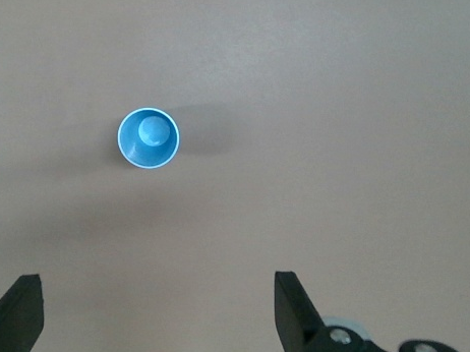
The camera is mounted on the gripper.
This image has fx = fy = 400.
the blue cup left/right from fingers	left: 0.039 metres
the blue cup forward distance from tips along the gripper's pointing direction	0.444 metres
